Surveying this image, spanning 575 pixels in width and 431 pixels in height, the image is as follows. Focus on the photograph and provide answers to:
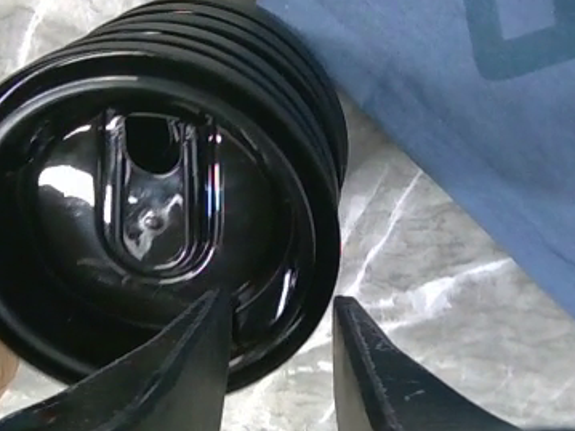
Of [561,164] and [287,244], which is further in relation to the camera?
[561,164]

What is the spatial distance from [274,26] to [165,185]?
0.060 m

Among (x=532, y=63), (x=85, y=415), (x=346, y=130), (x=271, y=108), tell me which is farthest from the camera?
(x=346, y=130)

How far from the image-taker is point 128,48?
0.465 feet

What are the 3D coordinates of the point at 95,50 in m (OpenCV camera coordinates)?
(-0.042, -0.036, 0.140)

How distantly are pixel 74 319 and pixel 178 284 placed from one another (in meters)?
0.031

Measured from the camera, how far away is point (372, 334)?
4.49 inches

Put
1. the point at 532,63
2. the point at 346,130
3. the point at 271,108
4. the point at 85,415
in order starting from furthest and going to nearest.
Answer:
the point at 346,130, the point at 532,63, the point at 271,108, the point at 85,415

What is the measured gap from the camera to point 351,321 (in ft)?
0.399

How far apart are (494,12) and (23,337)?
153 mm

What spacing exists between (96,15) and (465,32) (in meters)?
0.120

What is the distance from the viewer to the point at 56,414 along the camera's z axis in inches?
3.05

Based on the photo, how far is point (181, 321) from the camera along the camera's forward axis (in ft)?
0.402

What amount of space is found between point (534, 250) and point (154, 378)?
0.151 metres

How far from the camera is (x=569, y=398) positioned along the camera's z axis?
23.4cm

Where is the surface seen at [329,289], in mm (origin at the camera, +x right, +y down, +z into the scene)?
(10, 18, 156)

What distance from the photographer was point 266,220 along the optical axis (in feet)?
0.512

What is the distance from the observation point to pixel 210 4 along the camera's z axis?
0.187m

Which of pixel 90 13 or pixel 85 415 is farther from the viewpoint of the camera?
pixel 90 13

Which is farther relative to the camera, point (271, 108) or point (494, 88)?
point (494, 88)

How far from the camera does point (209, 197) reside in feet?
0.505

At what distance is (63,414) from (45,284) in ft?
0.319

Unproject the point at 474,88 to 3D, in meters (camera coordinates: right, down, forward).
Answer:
(0.055, -0.037, 0.184)
